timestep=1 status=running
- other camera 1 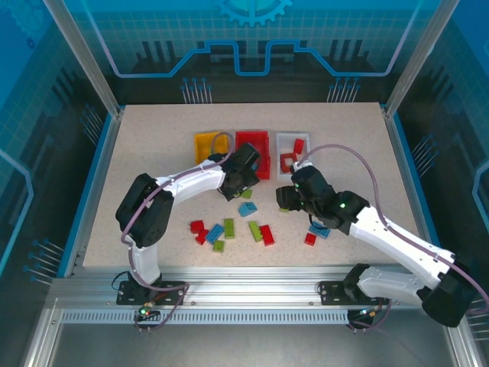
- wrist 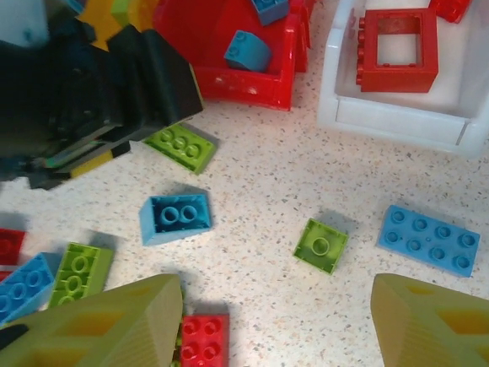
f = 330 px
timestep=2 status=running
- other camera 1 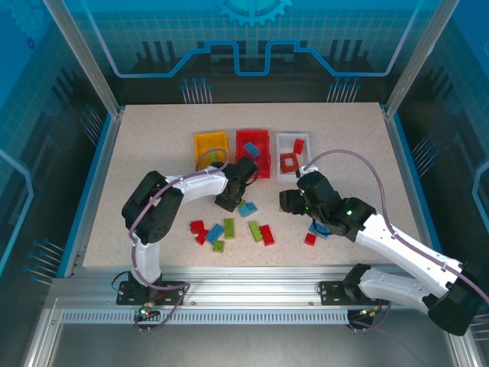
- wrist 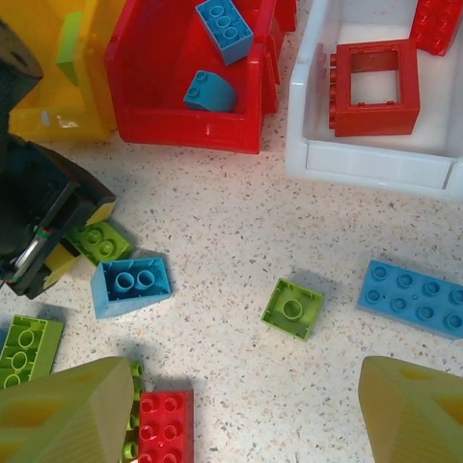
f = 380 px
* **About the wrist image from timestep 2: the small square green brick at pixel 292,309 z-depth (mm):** 248
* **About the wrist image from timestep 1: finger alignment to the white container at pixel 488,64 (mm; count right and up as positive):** +149, +36
